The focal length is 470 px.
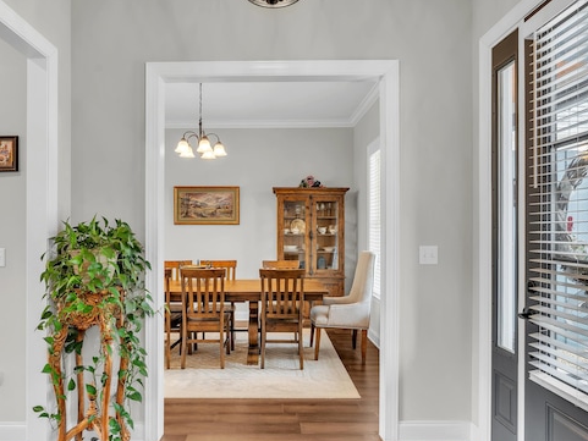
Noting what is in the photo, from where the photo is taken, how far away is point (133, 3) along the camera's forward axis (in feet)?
9.18

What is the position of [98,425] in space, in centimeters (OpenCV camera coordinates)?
(-106, 111, 244)

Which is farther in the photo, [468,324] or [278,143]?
[278,143]

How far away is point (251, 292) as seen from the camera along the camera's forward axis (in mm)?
4296

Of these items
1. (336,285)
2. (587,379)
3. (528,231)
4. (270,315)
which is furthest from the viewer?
(336,285)

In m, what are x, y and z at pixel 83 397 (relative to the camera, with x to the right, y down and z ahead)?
(-1.19, 1.00, 2.55)

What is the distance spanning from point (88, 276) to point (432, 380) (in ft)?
6.75

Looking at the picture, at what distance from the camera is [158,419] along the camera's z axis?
9.08ft

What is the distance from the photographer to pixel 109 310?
2374 mm

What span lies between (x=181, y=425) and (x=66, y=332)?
1108mm

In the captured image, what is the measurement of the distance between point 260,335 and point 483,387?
7.28 feet

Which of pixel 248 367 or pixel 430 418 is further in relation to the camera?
pixel 248 367

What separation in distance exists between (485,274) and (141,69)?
2.36 metres

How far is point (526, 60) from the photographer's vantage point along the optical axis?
2.29m

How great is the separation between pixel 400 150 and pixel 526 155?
2.44ft

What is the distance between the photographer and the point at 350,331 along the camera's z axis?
5610mm

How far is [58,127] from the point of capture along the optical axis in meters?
2.56

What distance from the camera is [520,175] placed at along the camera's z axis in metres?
2.34

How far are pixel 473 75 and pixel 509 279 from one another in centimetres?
122

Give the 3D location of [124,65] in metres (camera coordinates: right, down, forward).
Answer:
(-1.04, -0.94, 2.79)

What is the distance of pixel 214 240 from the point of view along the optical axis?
6.65m

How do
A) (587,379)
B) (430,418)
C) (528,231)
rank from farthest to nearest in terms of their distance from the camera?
(430,418) > (528,231) > (587,379)
